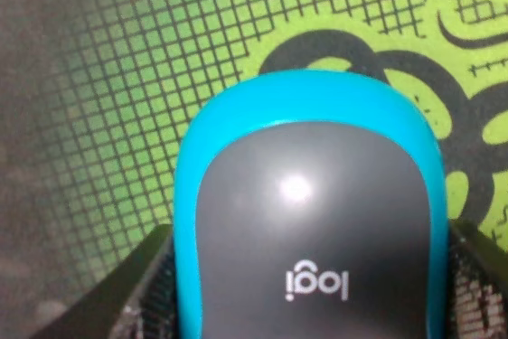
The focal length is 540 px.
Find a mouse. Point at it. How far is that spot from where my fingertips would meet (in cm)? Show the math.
Where the fingertips would meet: pixel (308, 264), depth ≈ 12.0 cm
Mouse: pixel (310, 217), depth ≈ 9.1 cm
Ahead = object depth - fingertip depth = 9.1 - 12.0 = -2.9 cm
Right of the fingertips ≈ -0.1 cm
Down from the fingertips ≈ -1.5 cm
Distance = sqrt(ahead^2 + right^2 + down^2) = sqrt((-2.9)^2 + (-0.1)^2 + (-1.5)^2) = 3.3 cm
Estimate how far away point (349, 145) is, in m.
0.093
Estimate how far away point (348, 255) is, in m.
0.092
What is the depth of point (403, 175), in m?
0.094
